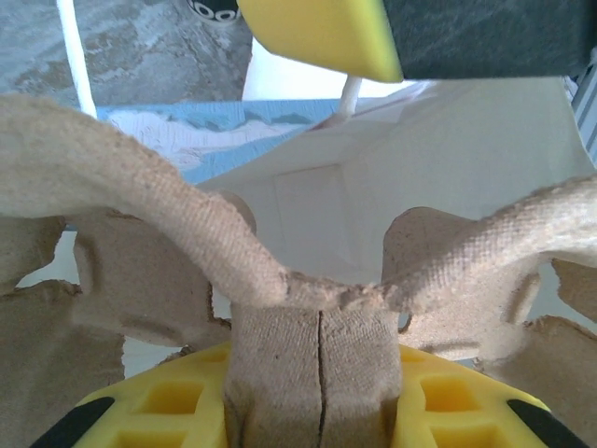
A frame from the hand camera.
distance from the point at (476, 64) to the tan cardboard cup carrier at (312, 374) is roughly 6.3 centimeters
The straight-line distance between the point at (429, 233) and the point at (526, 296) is 3.7 centimeters.
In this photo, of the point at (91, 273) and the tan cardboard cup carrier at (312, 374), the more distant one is the point at (91, 273).
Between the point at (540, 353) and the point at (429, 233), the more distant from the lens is the point at (540, 353).
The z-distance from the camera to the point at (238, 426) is 6.4 centimeters.
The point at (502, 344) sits 10.2 centimeters from the camera.
